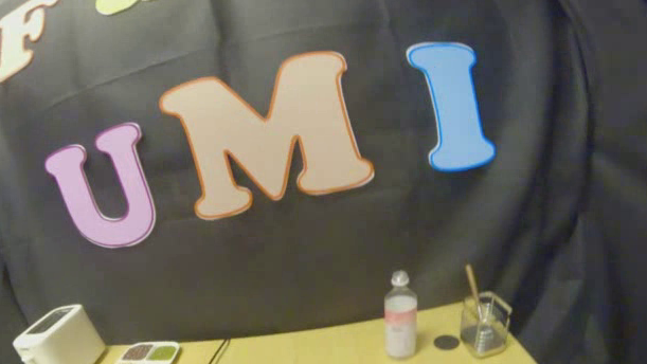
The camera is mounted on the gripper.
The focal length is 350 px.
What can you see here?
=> Large colourful letters on a dark cloth backdrop, with a white toaster, a divided dish, a bottle, a dark disc and a clear container holding a utensil on a yellow surface.
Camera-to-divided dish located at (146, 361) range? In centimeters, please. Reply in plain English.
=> The photo places the divided dish located at (146, 361) at a depth of 58.0 centimetres.
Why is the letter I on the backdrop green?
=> It isn't green; it's blue.
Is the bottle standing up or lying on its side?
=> Standing upright.
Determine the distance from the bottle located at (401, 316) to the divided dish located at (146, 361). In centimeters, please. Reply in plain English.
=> The straight-line distance between the bottle located at (401, 316) and the divided dish located at (146, 361) is 57.0 centimetres.
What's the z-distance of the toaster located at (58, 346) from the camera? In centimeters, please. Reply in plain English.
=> The camera is separated from the toaster located at (58, 346) by 46.7 centimetres.
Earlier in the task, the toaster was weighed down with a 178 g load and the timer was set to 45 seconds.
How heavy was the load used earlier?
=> The load used earlier was 178 g.
